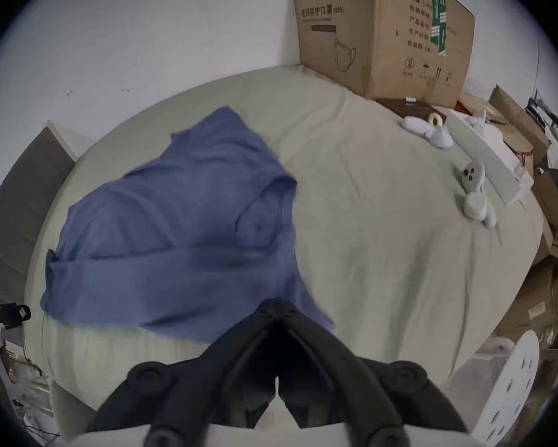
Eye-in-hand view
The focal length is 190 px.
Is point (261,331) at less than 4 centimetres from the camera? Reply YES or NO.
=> NO.
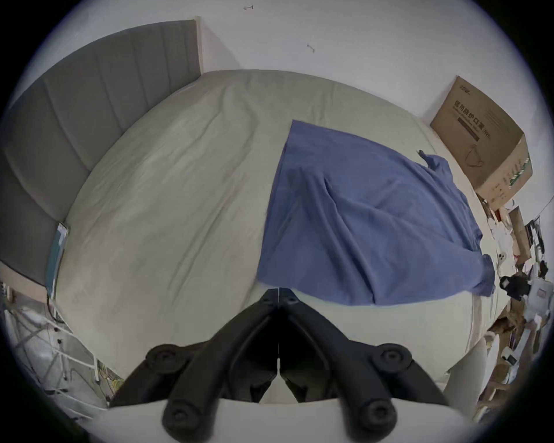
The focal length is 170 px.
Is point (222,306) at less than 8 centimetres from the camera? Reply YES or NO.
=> NO.
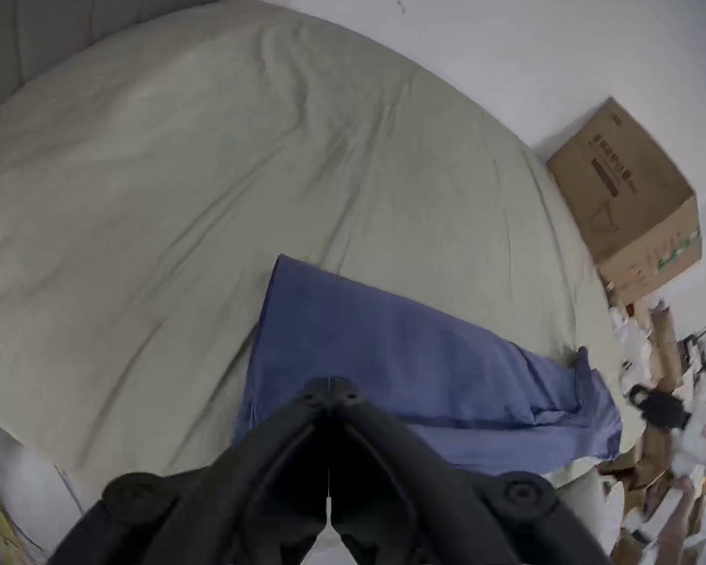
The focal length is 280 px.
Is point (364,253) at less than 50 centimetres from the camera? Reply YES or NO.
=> YES.
